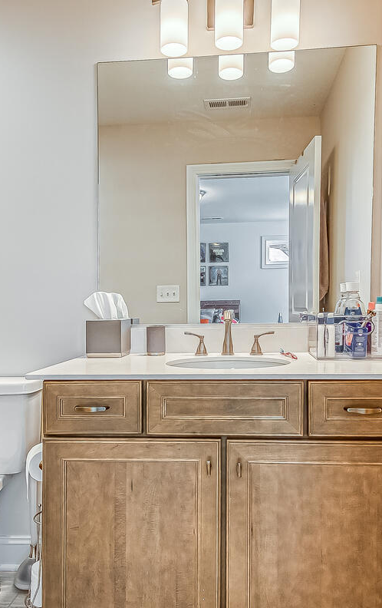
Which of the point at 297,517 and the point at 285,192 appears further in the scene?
the point at 285,192

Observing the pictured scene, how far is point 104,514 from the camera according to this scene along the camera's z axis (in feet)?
4.84

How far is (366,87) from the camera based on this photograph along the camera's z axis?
78.9 inches

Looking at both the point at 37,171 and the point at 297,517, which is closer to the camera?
the point at 297,517

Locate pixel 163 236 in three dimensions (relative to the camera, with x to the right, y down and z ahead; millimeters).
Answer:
(-107, -262, 2072)

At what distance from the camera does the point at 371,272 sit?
1.97 metres

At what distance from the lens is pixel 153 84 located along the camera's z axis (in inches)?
81.9

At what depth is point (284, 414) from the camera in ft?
4.78

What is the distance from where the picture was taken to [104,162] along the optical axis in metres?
2.10

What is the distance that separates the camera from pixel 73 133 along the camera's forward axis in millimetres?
2115

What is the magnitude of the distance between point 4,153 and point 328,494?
1.75 metres

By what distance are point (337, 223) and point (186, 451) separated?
106 centimetres

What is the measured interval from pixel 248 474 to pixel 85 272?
3.50ft

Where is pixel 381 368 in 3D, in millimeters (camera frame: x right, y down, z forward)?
(554, 189, 1526)

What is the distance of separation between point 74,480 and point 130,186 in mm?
1150

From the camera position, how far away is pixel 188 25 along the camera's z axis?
2.07 metres

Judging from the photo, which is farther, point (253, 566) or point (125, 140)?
point (125, 140)

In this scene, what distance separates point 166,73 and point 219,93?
221mm

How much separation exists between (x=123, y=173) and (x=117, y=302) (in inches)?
20.2

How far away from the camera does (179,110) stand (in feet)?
6.85

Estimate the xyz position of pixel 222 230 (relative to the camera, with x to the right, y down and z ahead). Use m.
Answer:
(0.12, -0.28, 2.03)
